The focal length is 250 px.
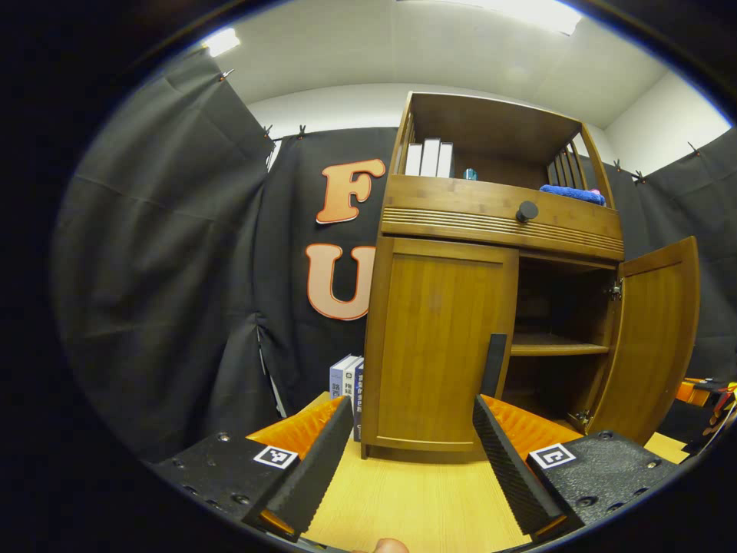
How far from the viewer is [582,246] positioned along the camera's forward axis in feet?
1.180

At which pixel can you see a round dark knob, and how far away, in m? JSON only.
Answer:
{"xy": [527, 210], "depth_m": 0.370}

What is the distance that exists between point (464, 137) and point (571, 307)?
2.534 feet

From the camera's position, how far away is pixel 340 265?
93.7 centimetres

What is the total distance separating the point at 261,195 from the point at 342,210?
1.336ft

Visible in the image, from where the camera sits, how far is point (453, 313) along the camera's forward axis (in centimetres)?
42.5

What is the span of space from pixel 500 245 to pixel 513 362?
554mm

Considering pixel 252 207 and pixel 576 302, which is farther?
pixel 252 207

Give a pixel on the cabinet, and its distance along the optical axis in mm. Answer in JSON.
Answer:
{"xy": [494, 230], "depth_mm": 415}

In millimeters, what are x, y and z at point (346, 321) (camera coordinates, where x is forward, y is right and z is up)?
(942, -89, -197)

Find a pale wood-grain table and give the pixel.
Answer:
(417, 499)

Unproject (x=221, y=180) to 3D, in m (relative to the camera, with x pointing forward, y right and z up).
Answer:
(0.742, -0.576, 0.399)

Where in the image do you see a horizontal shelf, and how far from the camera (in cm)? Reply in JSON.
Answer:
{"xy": [559, 349], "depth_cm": 37.7}

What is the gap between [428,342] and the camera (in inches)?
16.94

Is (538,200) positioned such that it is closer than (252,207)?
Yes

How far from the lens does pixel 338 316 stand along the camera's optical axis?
0.945 m

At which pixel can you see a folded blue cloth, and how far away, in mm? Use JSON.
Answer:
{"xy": [573, 193], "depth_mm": 401}

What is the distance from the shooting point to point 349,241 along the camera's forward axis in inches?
36.77

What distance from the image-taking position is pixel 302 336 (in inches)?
39.45

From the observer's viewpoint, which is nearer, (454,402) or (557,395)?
(454,402)

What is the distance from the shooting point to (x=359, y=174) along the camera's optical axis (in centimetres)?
95.0

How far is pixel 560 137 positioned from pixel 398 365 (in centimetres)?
98.6
